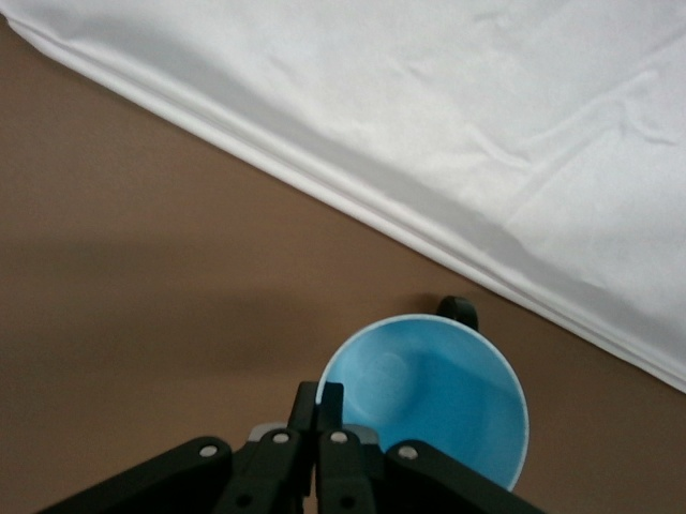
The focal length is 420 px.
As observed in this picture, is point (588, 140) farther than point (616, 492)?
No

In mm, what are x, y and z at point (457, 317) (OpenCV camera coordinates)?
(77, 39, 289)

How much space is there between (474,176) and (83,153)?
0.31m

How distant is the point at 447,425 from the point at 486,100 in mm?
249

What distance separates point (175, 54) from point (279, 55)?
0.251 ft

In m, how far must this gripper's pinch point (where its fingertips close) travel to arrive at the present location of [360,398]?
0.05

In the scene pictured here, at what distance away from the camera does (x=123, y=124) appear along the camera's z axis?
1.068 ft

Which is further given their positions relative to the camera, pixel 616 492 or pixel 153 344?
pixel 616 492

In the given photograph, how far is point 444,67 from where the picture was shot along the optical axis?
1.043ft

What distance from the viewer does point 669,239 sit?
13.42 inches

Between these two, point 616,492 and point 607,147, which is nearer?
point 607,147

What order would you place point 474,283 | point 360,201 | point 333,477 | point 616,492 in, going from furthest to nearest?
point 616,492
point 474,283
point 360,201
point 333,477

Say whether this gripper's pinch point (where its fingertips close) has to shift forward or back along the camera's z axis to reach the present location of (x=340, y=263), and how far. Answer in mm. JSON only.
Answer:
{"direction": "forward", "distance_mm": 181}

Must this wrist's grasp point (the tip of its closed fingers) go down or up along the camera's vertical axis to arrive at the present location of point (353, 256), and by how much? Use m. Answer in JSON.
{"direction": "up", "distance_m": 0.066}

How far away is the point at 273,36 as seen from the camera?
0.31m

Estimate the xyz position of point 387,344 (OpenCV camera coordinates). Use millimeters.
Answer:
(20, 41, 206)

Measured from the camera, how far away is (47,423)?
1.195ft

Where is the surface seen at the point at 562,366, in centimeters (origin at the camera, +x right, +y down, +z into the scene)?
(18.9, 9.3, 36.2)

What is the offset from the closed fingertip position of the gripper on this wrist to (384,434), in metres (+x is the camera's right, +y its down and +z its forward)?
(0.029, 0.024, 0.043)

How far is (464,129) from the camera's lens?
32.5 centimetres

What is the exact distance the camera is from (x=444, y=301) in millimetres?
332

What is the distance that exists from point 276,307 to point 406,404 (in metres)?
0.17

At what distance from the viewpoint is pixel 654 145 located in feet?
1.08

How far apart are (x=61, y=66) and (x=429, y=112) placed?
28.6cm

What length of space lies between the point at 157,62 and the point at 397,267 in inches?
9.46

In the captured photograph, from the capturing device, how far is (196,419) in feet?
1.20

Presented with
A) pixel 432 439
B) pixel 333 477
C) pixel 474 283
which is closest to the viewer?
pixel 333 477
